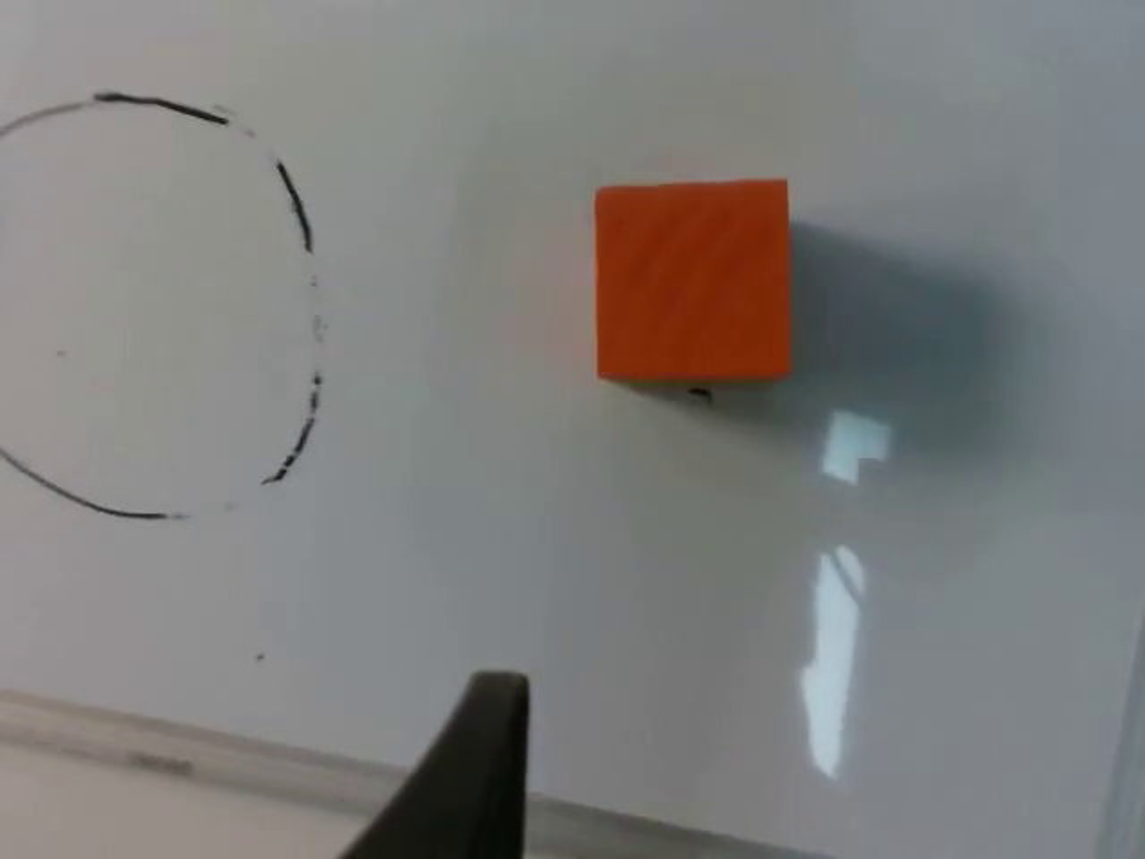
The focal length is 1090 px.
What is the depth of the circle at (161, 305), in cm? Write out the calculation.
Actual size ≈ 13.1 cm
Endpoints: (161, 99), (161, 519)
Size in pixels = 519 - 99 = 420 px
Depth = focal length · actual size / size in pixels = 1090 · 13.1 / 420 = 34.0 cm
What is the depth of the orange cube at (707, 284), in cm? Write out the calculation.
Actual size ≈ 4.7 cm
Endpoints: (596, 287), (791, 283)
Size in pixels = √((791 - 596)² + (287 - 283)²) = 195 px
Depth = focal length · actual size / size in pixels = 1090 · 4.7 / 195 = 26.3 cm
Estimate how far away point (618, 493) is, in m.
0.325
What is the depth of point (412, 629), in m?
0.336
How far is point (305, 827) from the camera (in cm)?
35.0
